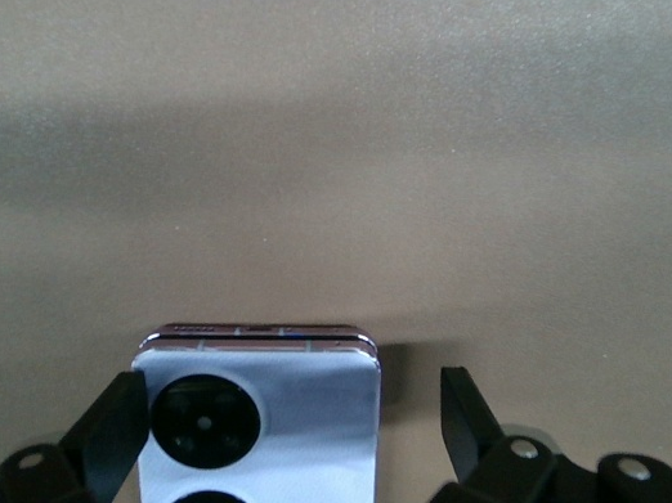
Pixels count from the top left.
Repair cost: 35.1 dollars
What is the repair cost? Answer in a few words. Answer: 35.1 dollars
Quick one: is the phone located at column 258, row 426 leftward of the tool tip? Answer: yes
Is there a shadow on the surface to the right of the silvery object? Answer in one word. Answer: Yes
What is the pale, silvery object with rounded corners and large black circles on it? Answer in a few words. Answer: A folding phone
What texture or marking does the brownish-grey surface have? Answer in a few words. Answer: Fine speckles
